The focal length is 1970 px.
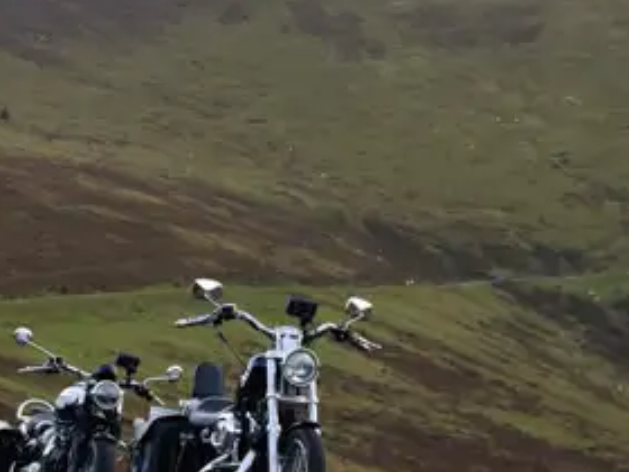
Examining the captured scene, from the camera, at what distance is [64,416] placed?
58.5ft

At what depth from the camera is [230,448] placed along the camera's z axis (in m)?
14.9

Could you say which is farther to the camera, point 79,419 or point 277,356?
point 79,419

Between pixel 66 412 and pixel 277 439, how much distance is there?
4499mm

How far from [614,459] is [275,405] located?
68595 mm

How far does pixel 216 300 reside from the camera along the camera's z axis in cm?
1460

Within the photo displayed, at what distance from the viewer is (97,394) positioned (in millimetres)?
17220

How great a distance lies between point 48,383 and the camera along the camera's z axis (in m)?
74.2

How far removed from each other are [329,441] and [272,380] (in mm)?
58176

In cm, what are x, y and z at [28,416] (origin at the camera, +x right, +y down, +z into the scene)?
(-286, 181, 1951)

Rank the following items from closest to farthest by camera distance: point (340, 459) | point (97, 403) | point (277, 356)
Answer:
point (277, 356), point (97, 403), point (340, 459)

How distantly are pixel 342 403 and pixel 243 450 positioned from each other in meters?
64.9

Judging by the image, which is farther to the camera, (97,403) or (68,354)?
(68,354)

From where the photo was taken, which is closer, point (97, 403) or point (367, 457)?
point (97, 403)

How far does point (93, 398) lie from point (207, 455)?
1.91m

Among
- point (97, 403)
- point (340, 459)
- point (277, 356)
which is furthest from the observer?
point (340, 459)

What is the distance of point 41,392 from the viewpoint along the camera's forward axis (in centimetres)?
7154

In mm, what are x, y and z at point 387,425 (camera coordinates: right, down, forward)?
(2873, 7493, 77889)

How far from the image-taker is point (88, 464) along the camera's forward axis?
17229 mm

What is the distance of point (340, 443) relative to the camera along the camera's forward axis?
7206cm

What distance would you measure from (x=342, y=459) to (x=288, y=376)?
5597 cm

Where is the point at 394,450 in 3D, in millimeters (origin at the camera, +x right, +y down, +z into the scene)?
(2992, 8072, 74262)

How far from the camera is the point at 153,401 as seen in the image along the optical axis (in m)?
17.8
